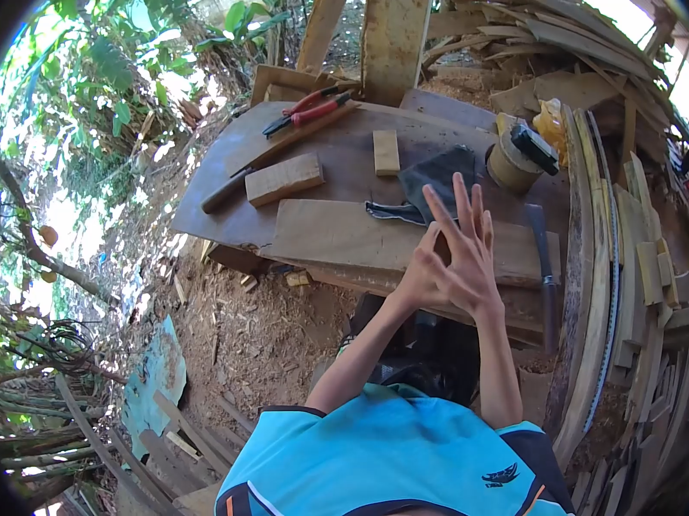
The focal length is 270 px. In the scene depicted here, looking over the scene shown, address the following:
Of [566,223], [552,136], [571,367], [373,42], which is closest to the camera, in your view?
[571,367]

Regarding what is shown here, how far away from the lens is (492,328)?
25.4cm

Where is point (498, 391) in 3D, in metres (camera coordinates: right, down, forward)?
(0.186, 0.164, 0.255)

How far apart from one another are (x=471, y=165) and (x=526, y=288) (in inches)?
9.55

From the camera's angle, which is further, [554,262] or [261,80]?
[261,80]

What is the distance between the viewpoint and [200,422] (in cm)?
113.7

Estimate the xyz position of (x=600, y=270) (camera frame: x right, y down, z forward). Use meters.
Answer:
(0.478, 0.020, 0.321)

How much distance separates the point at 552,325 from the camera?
310mm

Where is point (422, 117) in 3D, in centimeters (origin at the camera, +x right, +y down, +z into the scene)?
(16.0, -29.9, 48.7)

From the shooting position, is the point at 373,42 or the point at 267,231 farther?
the point at 373,42

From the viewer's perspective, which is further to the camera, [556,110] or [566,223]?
[556,110]

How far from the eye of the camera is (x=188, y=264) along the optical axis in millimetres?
1697

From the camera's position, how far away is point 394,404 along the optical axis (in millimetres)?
347

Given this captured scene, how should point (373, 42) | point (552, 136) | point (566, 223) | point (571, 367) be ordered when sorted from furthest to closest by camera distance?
1. point (373, 42)
2. point (552, 136)
3. point (566, 223)
4. point (571, 367)

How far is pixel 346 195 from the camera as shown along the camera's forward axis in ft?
1.418

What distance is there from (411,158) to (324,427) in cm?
43.8

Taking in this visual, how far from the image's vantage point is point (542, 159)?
337 millimetres

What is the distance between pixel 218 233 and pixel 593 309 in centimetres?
70.5

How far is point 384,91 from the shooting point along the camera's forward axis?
694mm

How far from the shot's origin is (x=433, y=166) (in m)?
0.425

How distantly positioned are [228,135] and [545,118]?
30.17 inches

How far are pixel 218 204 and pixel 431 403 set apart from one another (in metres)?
0.506

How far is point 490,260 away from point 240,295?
1.227 m
